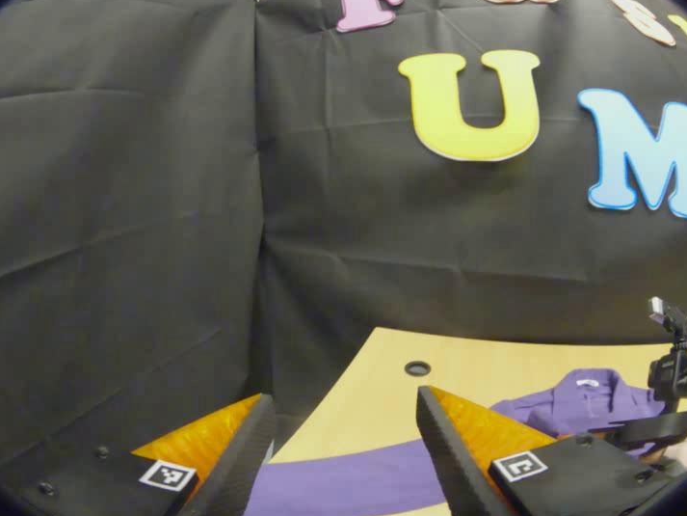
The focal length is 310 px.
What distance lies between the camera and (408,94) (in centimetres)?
69.7

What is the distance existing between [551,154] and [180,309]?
1055 millimetres

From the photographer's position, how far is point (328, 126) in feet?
2.710

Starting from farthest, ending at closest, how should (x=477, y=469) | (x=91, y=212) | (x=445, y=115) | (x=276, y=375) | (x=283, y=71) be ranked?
(x=276, y=375) > (x=283, y=71) > (x=445, y=115) > (x=91, y=212) > (x=477, y=469)

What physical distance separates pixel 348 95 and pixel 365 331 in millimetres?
803

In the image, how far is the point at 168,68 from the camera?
0.628 metres

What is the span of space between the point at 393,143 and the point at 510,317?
0.600m

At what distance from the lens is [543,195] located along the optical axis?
1.958 ft

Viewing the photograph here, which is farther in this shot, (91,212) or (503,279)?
(503,279)

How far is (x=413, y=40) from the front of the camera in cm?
64.2

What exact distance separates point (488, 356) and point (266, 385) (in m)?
0.857

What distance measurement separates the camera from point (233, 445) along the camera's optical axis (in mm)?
90

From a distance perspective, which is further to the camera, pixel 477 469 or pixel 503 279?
pixel 503 279

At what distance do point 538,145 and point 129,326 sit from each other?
111.0 centimetres

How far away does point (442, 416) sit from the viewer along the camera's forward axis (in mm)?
112

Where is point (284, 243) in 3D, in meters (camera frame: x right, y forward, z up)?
(-0.190, 0.982, 0.053)

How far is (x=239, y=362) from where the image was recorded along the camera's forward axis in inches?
38.13

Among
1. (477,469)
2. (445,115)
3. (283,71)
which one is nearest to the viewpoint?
(477,469)

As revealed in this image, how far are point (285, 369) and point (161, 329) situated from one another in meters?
0.600

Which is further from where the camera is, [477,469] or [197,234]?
[197,234]

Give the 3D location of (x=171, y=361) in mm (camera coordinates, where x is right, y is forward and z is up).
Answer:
(-479, 717, -327)

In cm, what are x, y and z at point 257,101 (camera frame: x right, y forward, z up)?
(-29.9, 92.7, 62.5)

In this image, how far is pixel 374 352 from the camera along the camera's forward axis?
2.376 feet
